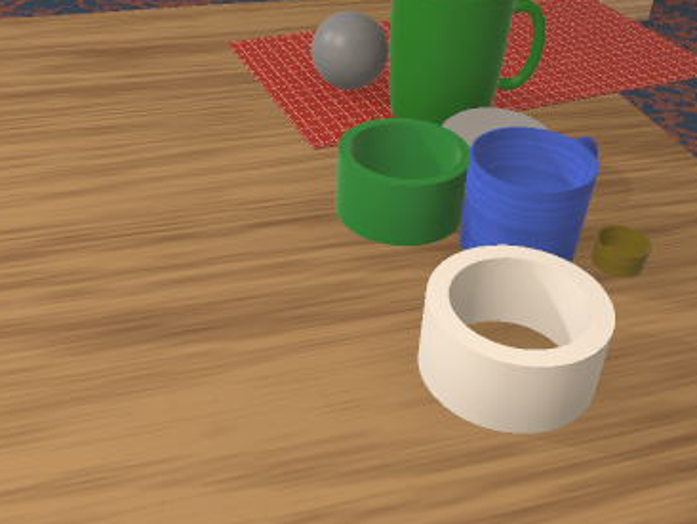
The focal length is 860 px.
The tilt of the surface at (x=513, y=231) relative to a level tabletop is 89 degrees.
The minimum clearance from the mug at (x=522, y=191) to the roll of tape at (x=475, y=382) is 3 cm.
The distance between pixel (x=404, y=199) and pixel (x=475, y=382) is 16 cm.
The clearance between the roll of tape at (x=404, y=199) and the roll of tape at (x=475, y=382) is 7 cm.
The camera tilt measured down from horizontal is 37 degrees.
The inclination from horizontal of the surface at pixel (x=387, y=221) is 90 degrees.
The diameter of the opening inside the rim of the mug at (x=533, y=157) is 8 cm.
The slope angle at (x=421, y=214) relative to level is 90 degrees.
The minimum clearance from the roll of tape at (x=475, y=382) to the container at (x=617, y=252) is 7 cm.
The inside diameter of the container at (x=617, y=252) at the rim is 3 cm.
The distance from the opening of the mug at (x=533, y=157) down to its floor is 6 cm.
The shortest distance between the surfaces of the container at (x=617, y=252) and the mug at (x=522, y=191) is 1 cm.
